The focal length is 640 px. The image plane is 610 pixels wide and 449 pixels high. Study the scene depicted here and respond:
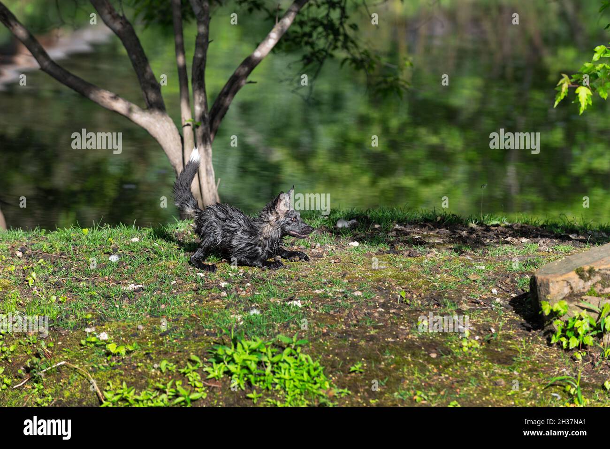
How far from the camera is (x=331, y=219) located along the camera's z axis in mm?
9742

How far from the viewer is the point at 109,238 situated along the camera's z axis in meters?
8.77

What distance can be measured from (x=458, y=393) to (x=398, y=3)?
28967mm

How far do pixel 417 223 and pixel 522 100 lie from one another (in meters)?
12.0

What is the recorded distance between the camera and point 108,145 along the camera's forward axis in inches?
620

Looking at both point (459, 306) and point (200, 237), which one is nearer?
point (459, 306)

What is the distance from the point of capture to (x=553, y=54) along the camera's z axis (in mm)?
25453

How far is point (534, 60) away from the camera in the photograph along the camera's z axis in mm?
24969

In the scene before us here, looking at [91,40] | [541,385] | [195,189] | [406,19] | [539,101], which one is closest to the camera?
[541,385]

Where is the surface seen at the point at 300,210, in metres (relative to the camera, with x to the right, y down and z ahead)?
(-0.08, -0.23, 10.75)

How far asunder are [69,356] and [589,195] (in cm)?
1166

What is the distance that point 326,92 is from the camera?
848 inches

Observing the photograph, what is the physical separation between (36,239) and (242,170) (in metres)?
6.72

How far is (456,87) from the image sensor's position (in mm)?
21781

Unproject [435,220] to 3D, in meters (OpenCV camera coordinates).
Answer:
(1.99, -0.06, 9.84)

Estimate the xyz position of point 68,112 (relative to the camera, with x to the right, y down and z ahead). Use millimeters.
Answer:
(-6714, -3194, 18328)

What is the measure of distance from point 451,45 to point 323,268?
22587mm

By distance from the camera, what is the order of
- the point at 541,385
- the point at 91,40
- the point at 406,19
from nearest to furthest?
the point at 541,385 → the point at 91,40 → the point at 406,19

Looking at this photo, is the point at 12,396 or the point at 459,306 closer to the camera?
the point at 12,396

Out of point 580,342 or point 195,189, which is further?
point 195,189

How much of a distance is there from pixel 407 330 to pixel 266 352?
4.72ft

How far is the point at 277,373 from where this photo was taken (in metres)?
5.36

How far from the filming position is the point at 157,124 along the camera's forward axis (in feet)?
31.2
